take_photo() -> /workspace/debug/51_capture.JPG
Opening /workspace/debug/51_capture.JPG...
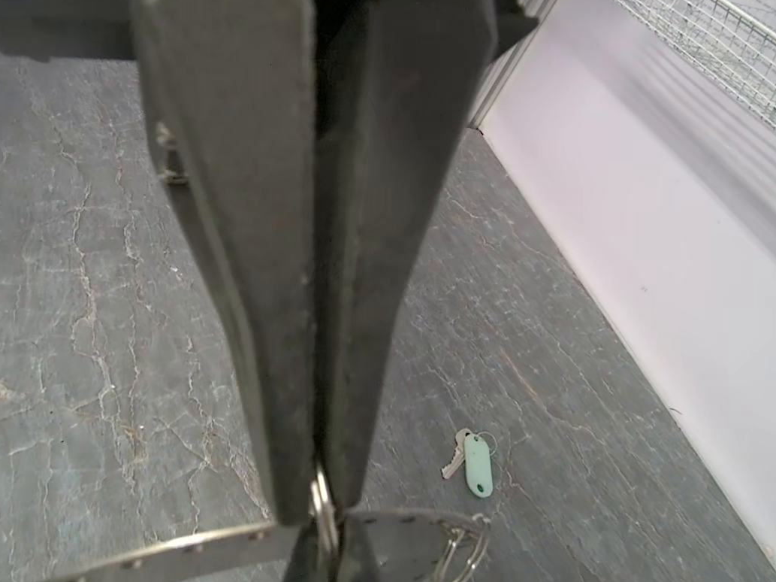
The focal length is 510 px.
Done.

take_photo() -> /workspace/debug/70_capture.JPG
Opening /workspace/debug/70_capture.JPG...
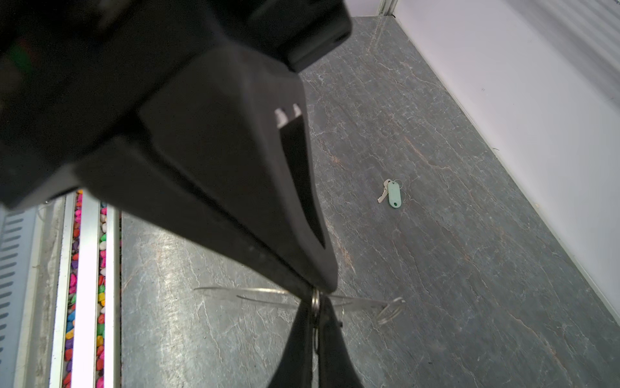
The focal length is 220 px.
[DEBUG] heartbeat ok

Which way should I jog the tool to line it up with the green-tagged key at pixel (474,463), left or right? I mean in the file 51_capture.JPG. right
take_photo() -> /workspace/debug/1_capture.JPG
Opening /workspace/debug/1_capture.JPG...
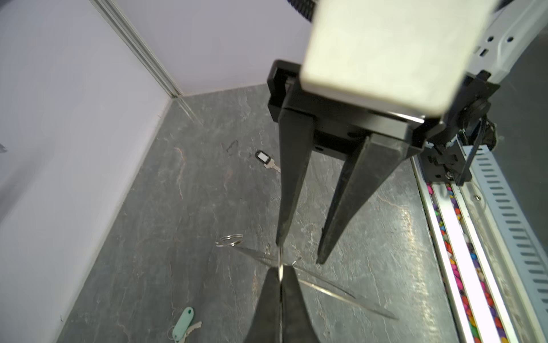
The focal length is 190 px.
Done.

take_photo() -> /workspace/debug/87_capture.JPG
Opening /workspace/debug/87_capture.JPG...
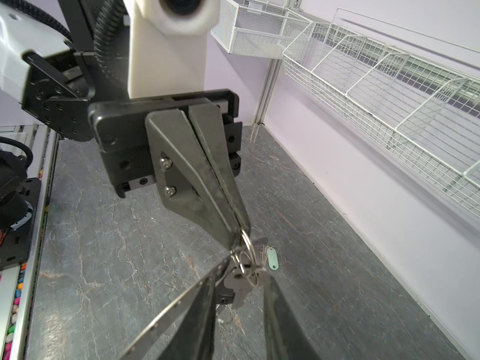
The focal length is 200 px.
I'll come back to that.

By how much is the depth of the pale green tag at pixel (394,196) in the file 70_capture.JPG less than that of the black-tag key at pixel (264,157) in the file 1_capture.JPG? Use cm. 9.3
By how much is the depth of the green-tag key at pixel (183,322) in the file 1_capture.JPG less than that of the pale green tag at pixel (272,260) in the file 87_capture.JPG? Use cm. 11.3
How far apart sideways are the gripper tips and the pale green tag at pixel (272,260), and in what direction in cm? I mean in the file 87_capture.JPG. 7.7 right
